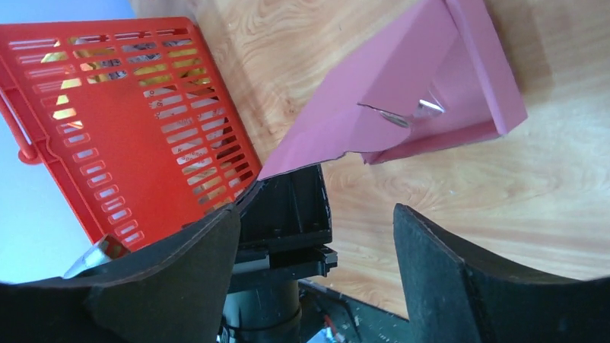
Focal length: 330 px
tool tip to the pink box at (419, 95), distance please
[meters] 0.079
